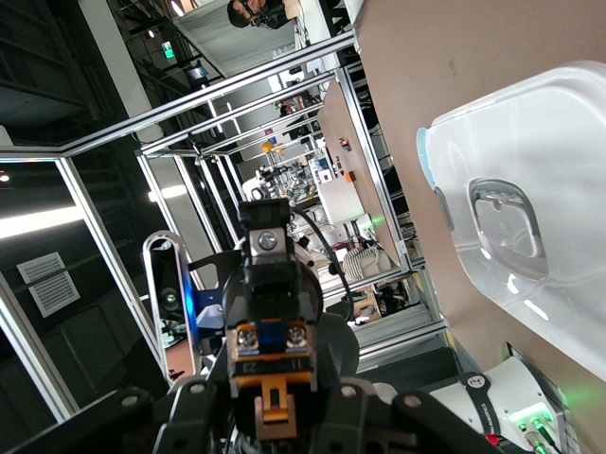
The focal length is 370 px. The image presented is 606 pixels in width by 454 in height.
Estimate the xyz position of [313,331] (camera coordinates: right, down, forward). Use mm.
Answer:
(3, 34, 121)

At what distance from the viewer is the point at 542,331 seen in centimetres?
33.4

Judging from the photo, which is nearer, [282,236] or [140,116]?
[282,236]

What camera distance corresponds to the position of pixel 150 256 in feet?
1.027

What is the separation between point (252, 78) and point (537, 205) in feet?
4.041

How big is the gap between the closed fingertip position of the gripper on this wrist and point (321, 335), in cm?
19.6

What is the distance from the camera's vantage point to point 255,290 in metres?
0.127

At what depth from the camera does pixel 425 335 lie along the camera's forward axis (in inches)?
52.86

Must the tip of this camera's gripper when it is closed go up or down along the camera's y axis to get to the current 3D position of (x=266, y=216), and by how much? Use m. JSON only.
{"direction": "up", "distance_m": 0.064}

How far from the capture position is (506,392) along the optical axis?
0.700m

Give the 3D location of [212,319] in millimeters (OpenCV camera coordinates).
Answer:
(-85, 83, 335)

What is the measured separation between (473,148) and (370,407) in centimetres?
27.8

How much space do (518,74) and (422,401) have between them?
492 mm

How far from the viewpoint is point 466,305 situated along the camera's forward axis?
1063 mm

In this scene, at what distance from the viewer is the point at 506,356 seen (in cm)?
87.5

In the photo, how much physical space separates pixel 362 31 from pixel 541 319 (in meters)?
1.046

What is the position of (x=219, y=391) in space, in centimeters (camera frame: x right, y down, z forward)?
(-2.8, 5.4, 12.1)

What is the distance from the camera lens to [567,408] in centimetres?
65.3

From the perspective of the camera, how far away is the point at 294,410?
0.357 feet

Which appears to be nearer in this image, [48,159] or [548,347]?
[548,347]

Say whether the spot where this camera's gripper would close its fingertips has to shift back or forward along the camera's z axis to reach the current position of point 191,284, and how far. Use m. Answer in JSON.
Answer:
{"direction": "forward", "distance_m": 0.173}

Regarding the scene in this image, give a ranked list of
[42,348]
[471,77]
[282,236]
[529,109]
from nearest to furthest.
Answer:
[282,236], [529,109], [471,77], [42,348]

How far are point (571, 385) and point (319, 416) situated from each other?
2.283 feet

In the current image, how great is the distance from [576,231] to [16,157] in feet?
5.066

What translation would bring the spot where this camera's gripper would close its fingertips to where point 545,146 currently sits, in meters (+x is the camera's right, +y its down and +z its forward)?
(0.165, -0.113, 0.070)

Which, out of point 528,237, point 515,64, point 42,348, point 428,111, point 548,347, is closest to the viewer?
point 528,237

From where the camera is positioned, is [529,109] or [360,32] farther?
[360,32]
